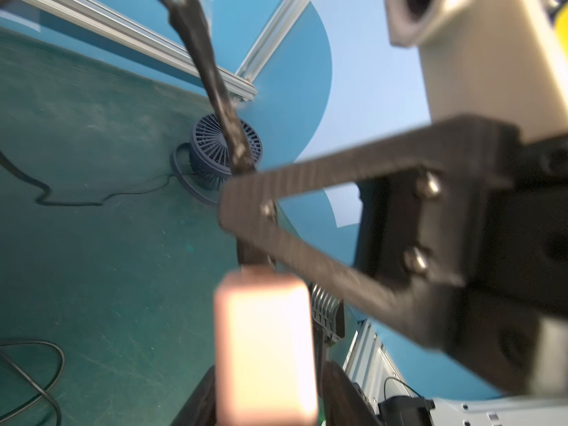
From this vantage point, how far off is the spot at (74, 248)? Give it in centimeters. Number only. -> 24.2
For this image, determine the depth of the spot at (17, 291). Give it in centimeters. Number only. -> 19.5
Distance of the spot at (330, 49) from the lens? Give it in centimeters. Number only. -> 54.4
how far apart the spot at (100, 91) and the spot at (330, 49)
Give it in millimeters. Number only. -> 449
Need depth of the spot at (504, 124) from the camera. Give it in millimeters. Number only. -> 69
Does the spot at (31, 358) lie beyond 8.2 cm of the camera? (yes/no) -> yes
